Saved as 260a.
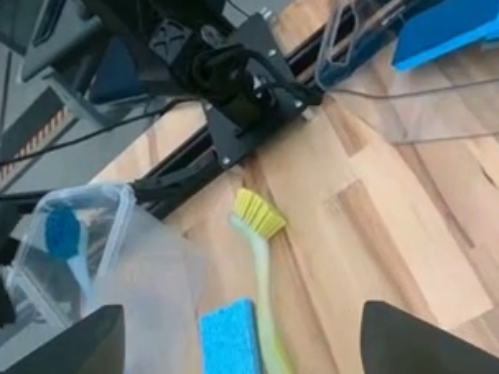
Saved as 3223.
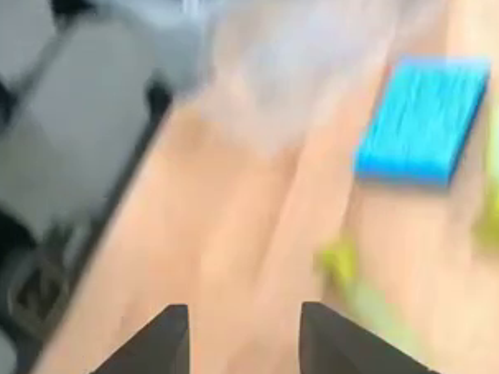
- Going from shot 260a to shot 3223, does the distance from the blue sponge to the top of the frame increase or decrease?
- decrease
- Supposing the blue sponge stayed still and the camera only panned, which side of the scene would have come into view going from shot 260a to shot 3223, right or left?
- left
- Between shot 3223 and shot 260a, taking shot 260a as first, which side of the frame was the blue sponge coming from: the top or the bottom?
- the bottom
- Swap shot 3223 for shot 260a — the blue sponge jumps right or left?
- left
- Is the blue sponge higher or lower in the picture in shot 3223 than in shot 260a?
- higher
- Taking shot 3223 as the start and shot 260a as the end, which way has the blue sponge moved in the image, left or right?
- left
